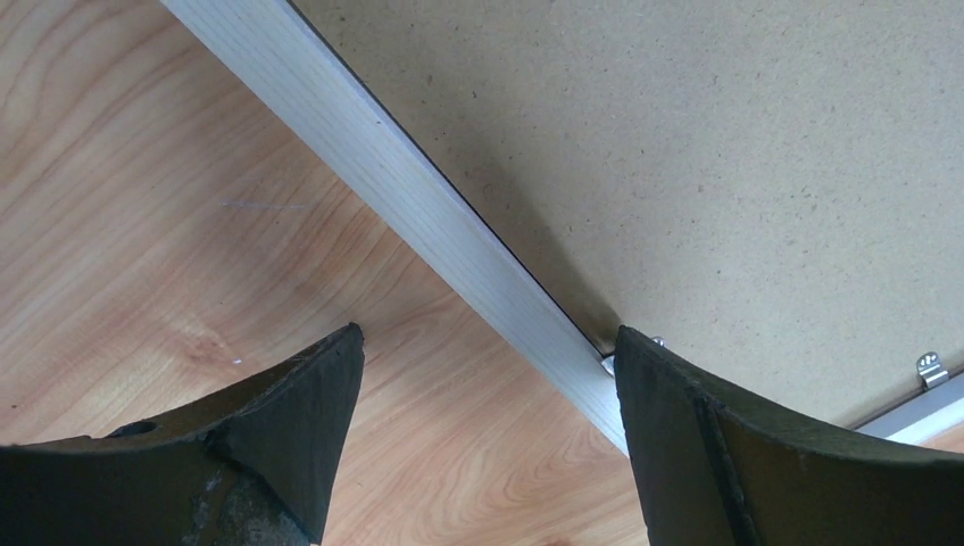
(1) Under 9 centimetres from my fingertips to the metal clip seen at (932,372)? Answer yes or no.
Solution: No
